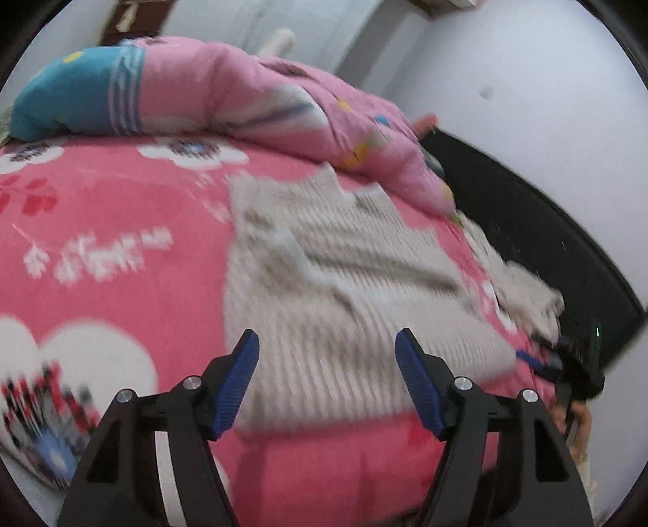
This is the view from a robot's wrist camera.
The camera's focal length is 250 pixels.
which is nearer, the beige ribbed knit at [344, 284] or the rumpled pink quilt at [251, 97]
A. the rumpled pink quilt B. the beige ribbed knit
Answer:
B
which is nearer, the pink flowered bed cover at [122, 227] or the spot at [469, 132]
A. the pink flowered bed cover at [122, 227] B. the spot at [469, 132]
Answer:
A
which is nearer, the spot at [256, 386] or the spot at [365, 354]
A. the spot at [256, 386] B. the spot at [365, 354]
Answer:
A
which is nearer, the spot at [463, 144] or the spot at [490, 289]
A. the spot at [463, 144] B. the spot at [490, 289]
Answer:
B
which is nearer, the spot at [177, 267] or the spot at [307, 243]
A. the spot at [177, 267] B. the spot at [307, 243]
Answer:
A
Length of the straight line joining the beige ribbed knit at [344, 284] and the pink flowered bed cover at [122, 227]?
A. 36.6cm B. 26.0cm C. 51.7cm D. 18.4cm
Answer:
B
